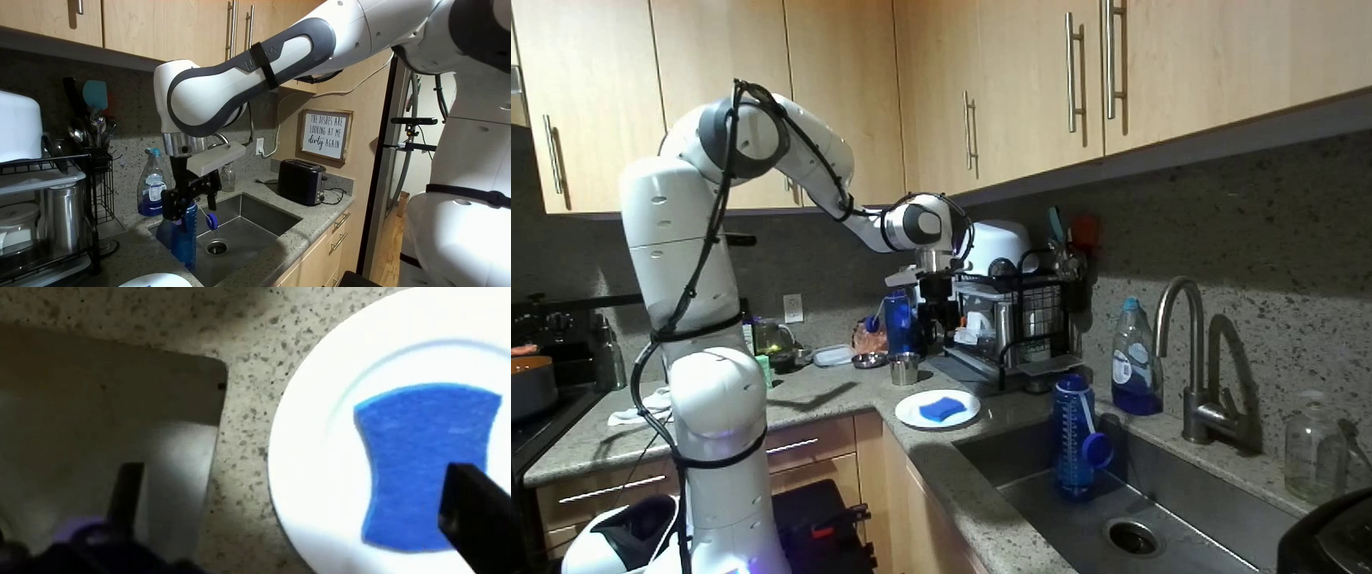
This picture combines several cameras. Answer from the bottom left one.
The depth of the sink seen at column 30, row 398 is 53 centimeters.
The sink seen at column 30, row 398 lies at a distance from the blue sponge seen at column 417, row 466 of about 37 centimeters.
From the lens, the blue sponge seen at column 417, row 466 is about 36 centimeters away.
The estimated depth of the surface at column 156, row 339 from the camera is 36 centimeters.
